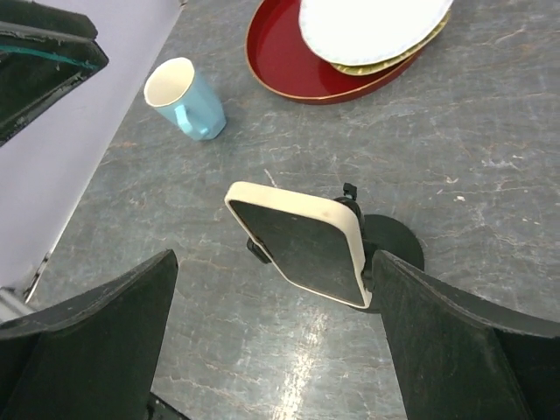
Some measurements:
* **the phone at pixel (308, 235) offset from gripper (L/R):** 2 cm to the right
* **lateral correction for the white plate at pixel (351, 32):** 11 cm to the right
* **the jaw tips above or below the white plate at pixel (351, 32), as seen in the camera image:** below
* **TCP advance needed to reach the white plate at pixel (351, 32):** 42 cm
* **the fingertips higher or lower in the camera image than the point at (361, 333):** higher
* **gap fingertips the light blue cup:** 37 cm
